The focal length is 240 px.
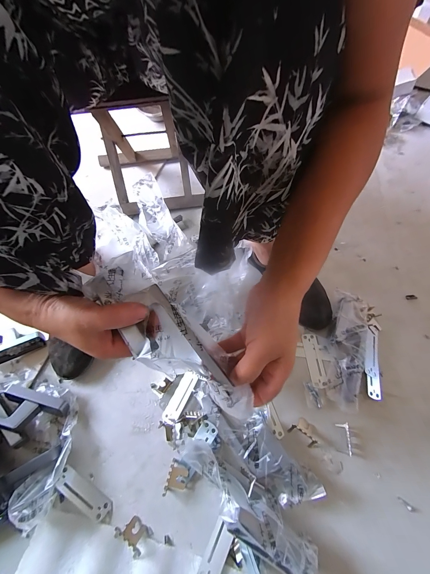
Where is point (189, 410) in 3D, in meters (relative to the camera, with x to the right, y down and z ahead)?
(-0.043, 0.206, 0.402)

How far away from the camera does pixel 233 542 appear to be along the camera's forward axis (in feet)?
1.064

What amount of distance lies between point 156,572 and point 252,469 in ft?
0.557

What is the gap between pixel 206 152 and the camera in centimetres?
23.9

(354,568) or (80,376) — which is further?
(80,376)

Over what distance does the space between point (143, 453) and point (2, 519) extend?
0.649ft

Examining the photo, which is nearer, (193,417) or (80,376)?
(193,417)

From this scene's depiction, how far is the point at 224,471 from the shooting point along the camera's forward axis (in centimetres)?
33.6

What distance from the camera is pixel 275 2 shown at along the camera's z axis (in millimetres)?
130

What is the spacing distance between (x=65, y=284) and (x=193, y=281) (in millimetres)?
286

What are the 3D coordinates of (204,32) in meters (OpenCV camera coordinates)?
(-0.006, -0.157, 0.149)

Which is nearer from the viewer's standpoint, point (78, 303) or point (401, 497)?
point (78, 303)

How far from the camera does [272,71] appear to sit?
160 mm

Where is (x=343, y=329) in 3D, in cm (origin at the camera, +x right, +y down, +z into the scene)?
(22.9, 7.6, 43.0)

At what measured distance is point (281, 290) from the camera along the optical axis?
224 millimetres

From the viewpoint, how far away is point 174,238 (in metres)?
0.537

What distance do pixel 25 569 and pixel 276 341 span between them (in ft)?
1.467

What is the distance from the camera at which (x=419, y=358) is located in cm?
43.4

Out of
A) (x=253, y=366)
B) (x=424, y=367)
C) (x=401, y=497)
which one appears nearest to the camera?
(x=253, y=366)

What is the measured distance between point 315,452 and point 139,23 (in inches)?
22.73

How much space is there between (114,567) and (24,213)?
0.448m

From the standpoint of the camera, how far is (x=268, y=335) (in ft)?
0.726

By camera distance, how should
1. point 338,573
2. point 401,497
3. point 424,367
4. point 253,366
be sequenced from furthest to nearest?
point 424,367, point 401,497, point 338,573, point 253,366
